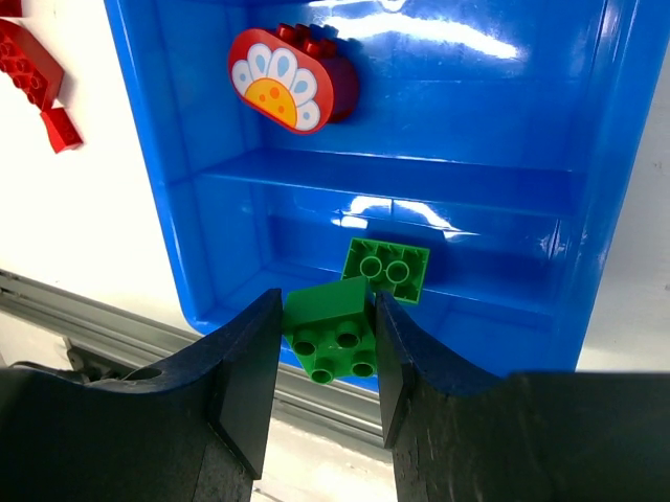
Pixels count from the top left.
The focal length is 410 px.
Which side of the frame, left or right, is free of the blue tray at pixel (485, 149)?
left
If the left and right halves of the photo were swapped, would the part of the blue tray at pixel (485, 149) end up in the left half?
yes
